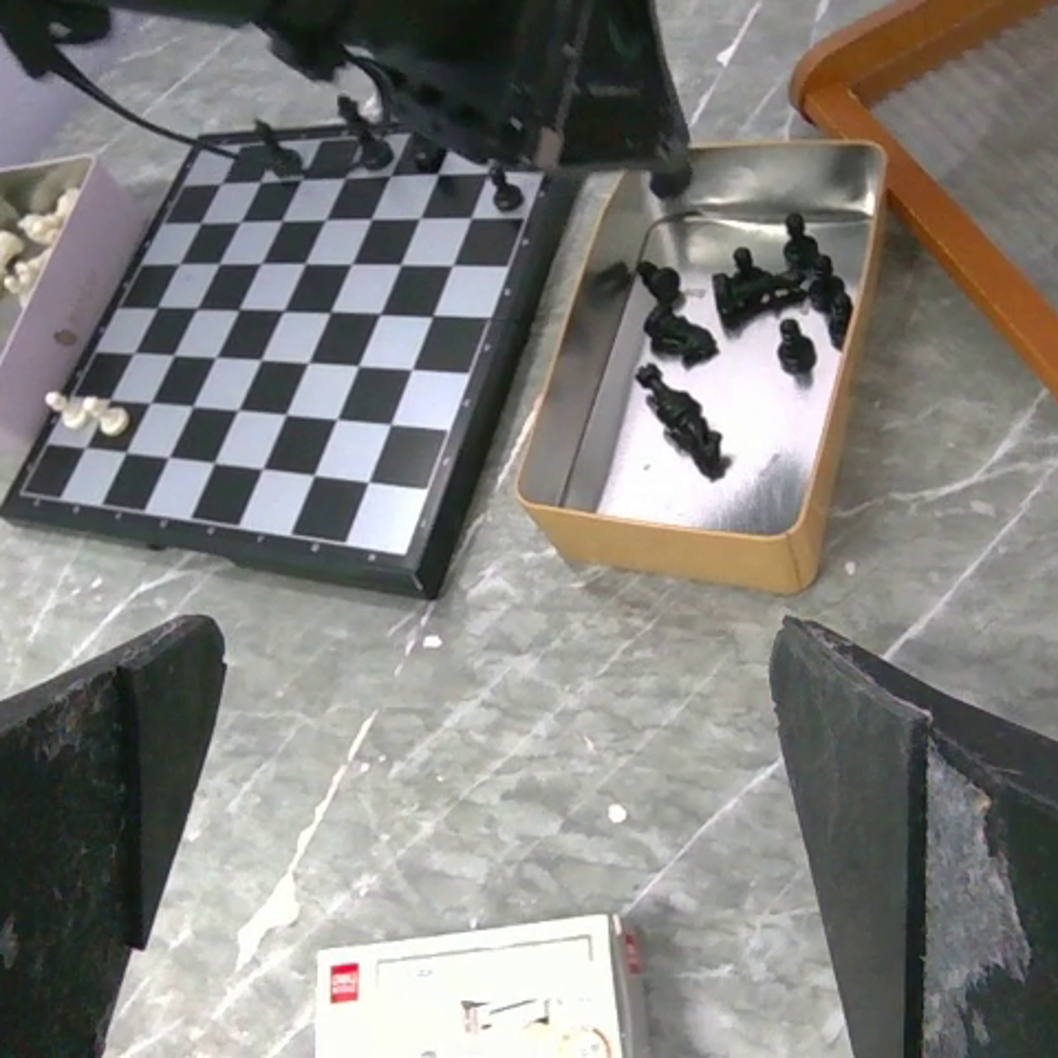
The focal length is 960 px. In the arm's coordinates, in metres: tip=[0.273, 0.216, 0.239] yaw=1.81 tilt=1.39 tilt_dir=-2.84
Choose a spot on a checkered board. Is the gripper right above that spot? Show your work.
Checkered board: pixel (309, 342)
Going straight down, the gripper lands at: (726, 876)
Offset right in the image ≈ -0.189 m
Offset up in the image ≈ 0.275 m
Image right, in the arm's axes = (cos(yaw), sin(yaw)) = (cos(1.81), sin(1.81)) = (-0.237, 0.972)
Image up, in the arm's axes = (-sin(yaw), cos(yaw)) = (-0.972, -0.237)
Move = offset right × image right + offset up × image up = -0.189 × (-0.237, 0.972) + 0.275 × (-0.972, -0.237) = (-0.223, -0.249) m
Goal = tip + move = (0.273, 0.216) + (-0.223, -0.249) = (0.050, -0.033) m
Length of the move = √((-0.223)² + (-0.249)²) = 0.334 m
Lined up (within 0.02 m)? 0.334 ≥ 0.02, so no
